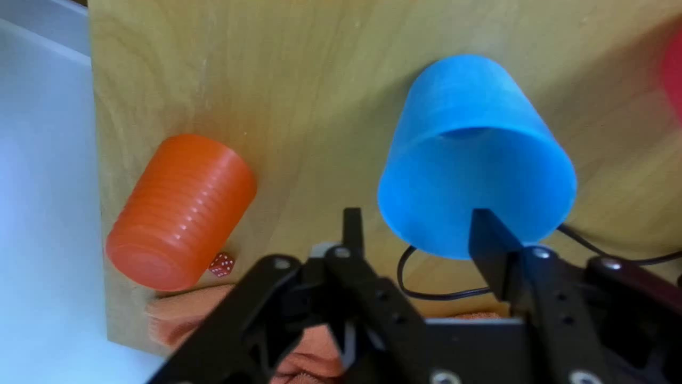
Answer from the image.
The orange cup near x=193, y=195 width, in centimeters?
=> 6.4 cm
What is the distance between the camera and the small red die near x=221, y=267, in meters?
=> 0.361 m
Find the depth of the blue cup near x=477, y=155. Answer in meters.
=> 0.224 m
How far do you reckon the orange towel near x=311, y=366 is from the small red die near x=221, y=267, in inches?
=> 6.1 in
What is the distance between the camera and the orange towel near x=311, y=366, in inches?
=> 16.6 in
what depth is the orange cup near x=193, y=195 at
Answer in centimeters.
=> 24.0 cm
